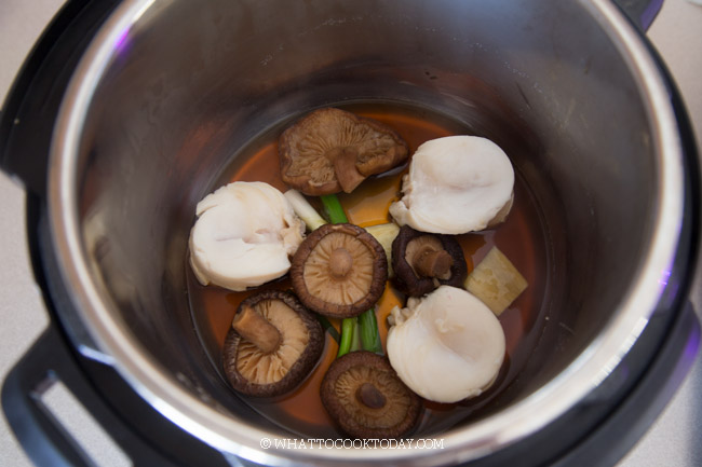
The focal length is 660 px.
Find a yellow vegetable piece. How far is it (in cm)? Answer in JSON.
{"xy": [496, 282], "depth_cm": 39.0}
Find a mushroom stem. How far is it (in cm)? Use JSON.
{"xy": [256, 329], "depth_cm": 34.3}
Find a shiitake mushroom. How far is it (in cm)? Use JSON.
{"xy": [337, 151], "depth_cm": 39.9}
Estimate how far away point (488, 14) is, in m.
0.36
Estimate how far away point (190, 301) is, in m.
0.40
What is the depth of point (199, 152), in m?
0.41
